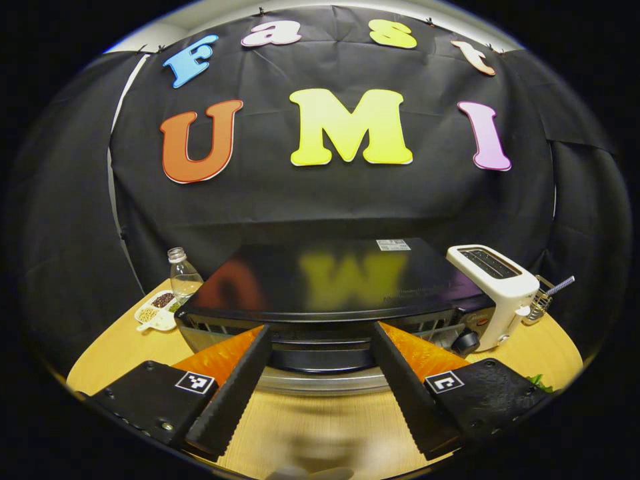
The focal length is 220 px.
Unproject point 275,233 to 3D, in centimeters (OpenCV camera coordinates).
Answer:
(-11.6, -2.1, 54.6)

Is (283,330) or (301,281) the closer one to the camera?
(283,330)

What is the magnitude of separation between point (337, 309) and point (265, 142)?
506 mm

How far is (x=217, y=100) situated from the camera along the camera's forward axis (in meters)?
0.450

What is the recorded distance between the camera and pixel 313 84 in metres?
0.443

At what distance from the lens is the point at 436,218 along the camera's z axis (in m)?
0.520

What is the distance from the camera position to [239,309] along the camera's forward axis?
0.169 meters

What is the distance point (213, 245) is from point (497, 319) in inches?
26.59

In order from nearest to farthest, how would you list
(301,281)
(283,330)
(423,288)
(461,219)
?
(283,330), (423,288), (301,281), (461,219)

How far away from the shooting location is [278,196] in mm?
524

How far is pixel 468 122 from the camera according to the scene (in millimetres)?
438

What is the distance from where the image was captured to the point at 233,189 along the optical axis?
0.521 metres

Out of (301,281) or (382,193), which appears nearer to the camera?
(301,281)

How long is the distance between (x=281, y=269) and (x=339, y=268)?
68 mm

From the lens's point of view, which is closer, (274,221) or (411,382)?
(411,382)

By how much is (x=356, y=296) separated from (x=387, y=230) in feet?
1.261

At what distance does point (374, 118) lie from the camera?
0.467m

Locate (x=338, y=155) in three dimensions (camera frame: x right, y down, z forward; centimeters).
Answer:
(4.5, -24.4, 49.6)

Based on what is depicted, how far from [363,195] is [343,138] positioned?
177 mm

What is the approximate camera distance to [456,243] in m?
0.543

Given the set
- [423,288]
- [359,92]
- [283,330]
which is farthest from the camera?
[359,92]

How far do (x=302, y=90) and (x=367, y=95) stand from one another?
0.178m

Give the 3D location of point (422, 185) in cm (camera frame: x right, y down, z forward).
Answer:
(26.9, -16.7, 50.0)
